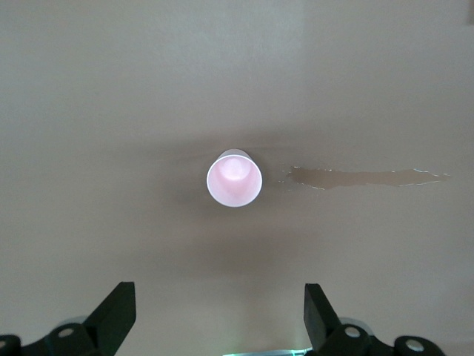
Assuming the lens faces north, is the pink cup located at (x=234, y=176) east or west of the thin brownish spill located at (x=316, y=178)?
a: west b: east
a
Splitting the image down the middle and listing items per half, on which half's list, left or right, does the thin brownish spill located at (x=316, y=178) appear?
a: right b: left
a
